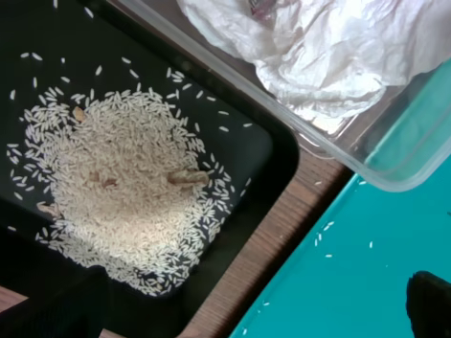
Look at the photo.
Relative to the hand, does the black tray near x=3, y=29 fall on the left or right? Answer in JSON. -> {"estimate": "left"}
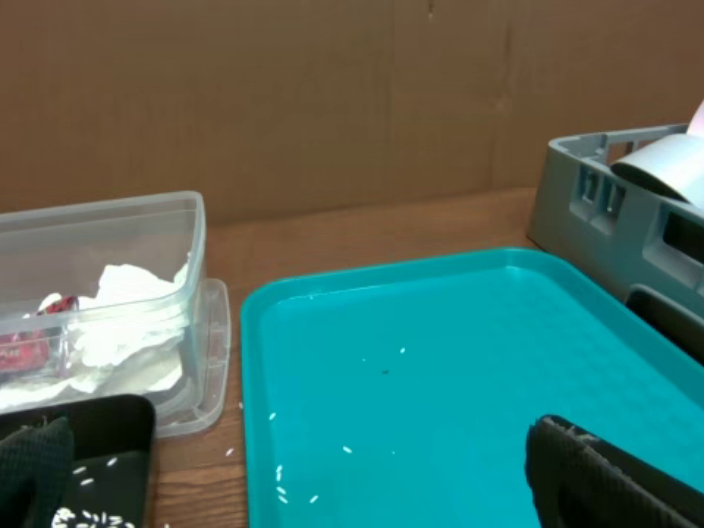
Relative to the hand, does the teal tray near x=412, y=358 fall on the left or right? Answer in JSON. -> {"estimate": "right"}
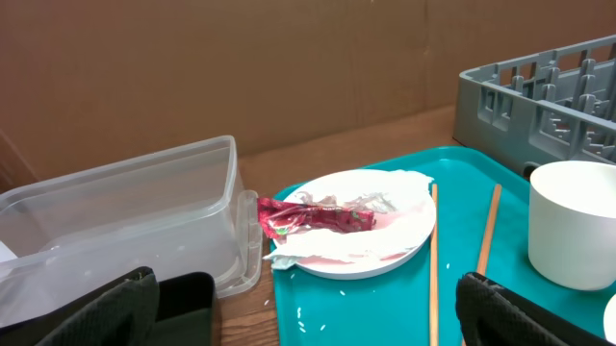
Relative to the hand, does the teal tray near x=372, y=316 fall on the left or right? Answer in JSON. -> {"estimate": "right"}
